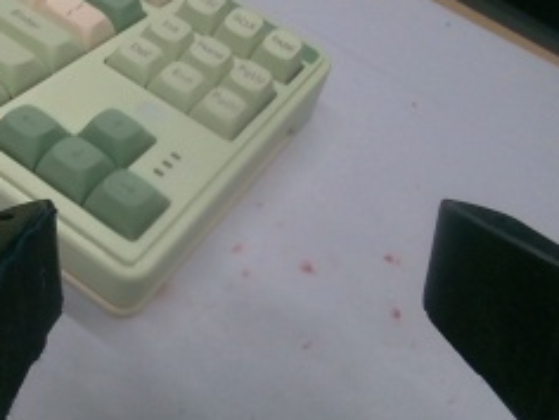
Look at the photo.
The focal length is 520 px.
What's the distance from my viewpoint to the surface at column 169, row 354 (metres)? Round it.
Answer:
approximately 0.15 m
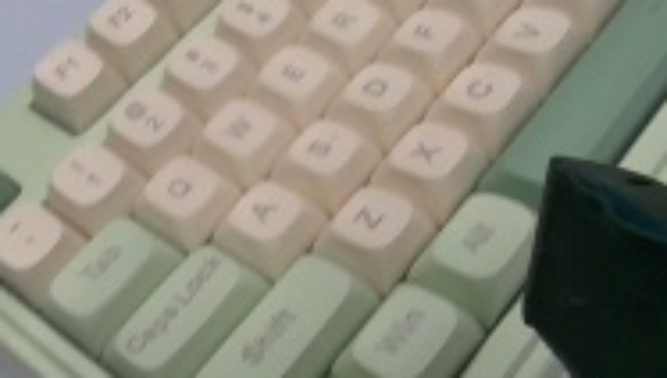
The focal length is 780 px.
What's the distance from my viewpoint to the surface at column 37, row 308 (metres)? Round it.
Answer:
approximately 0.15 m
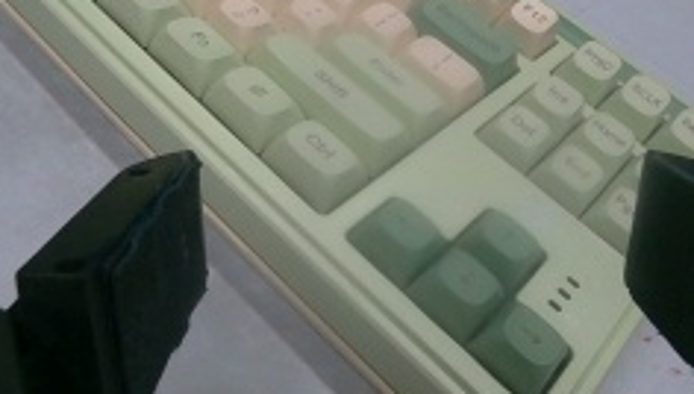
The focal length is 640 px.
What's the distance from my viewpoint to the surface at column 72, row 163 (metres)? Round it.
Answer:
approximately 0.17 m
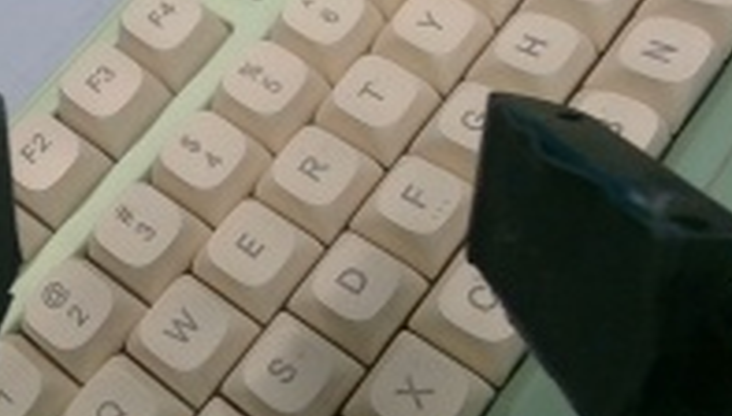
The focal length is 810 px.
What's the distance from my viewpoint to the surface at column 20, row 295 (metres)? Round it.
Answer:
approximately 0.14 m
